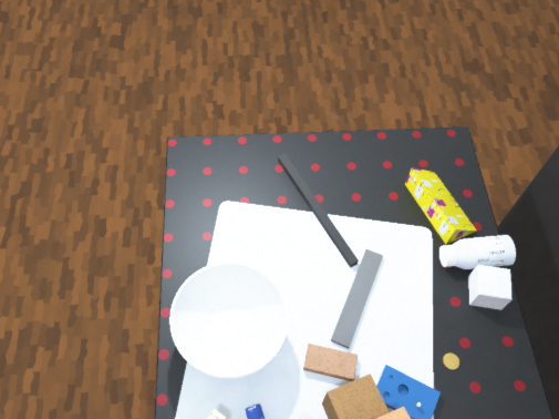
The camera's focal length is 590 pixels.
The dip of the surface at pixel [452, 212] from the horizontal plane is 41°.
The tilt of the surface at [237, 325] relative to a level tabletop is 0°.
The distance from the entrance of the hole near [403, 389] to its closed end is 7 mm.
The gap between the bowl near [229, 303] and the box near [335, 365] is 45 mm.
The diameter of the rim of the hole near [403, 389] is 14 mm.
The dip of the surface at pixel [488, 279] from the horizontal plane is 0°.
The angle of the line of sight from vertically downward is 29°.
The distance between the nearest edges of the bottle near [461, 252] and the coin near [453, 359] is 118 mm.
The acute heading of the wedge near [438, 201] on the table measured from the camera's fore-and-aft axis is 29°.
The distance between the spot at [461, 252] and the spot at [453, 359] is 146 mm.
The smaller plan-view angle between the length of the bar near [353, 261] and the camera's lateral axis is 60°.
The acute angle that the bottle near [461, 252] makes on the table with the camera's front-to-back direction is 79°.
